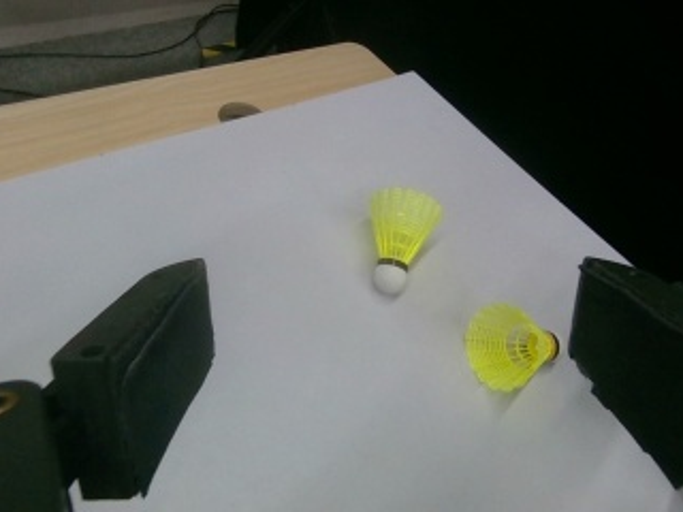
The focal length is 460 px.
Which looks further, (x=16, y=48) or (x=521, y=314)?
(x=16, y=48)

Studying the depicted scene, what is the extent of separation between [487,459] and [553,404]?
3.28 inches

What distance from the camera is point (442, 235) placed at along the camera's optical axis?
0.438 m

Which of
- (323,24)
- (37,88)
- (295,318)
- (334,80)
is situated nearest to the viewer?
(295,318)

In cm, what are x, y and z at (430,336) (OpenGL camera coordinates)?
(7.1, -6.4, -36.8)

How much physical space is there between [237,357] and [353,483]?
109 mm

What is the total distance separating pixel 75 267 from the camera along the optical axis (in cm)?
31.1

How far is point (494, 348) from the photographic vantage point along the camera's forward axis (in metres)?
0.373

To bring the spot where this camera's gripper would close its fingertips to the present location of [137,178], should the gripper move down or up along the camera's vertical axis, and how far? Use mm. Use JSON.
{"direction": "up", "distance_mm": 69}

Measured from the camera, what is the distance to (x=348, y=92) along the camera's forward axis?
1.732 feet

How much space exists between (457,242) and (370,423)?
201 millimetres

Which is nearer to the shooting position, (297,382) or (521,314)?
(297,382)

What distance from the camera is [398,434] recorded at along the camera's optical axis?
31.3 centimetres

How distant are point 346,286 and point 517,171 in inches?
11.43

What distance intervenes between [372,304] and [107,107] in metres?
0.308

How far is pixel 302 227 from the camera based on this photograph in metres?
0.393

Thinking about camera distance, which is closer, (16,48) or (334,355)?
(334,355)

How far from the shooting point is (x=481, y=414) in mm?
340

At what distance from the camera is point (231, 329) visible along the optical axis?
0.320 m

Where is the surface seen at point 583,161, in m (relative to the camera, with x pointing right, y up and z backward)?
(0.408, 0.160, -0.770)

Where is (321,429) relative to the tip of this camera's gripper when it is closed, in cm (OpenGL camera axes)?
(-2.5, -10.6, -18.7)

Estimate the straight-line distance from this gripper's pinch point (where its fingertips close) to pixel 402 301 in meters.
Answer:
0.271

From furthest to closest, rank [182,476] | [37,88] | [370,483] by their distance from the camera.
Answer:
[37,88]
[370,483]
[182,476]

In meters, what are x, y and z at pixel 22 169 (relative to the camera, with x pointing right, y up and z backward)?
(-0.254, 0.069, -0.367)

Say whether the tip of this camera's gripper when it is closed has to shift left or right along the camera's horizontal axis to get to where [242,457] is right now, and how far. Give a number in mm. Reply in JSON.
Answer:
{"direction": "left", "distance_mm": 71}

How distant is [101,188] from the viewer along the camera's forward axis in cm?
35.2

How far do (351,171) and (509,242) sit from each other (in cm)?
17.3
